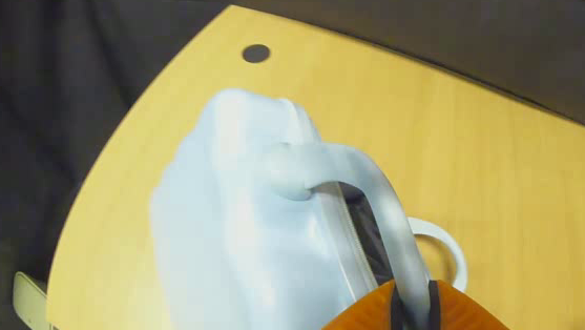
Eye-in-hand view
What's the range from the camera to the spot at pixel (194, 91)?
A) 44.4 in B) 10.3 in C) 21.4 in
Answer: C
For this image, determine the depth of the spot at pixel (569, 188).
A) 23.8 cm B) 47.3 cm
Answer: B
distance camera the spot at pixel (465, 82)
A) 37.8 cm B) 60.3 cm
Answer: B
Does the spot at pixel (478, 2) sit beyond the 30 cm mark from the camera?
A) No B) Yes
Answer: B
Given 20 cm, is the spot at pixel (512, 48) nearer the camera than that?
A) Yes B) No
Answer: B
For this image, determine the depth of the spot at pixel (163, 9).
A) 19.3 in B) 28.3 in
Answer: B
